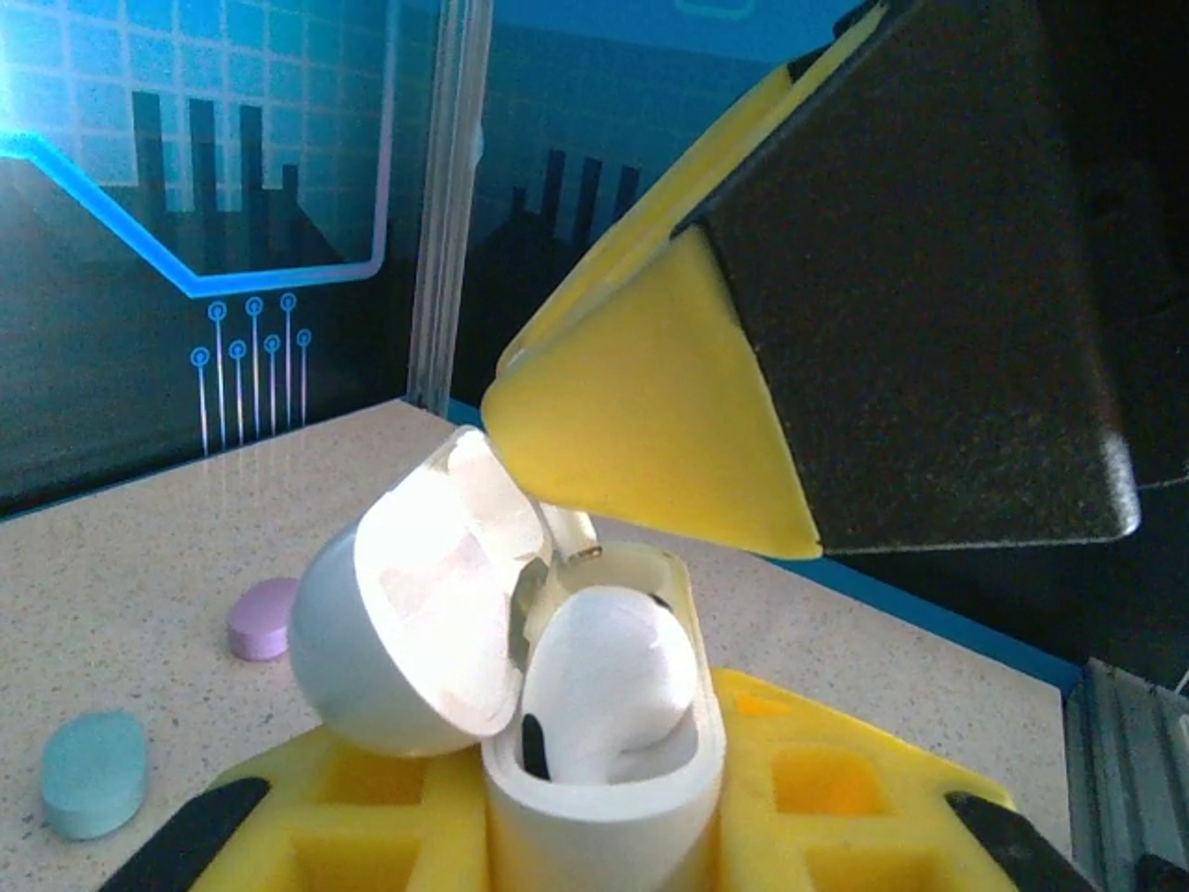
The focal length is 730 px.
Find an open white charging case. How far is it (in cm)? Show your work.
Position in the image: (400, 630)
Endpoints: (367, 511), (712, 844)
Apparent size = √((712 − 367)² + (844 − 511)²) = 479 px
Real size ≈ 3.9 cm
Distance from the camera = focal length × real size / apparent size = 730 × 3.9 / 479 = 5.9 cm
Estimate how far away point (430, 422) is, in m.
0.799
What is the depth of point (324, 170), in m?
0.674
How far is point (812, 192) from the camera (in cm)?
5.9
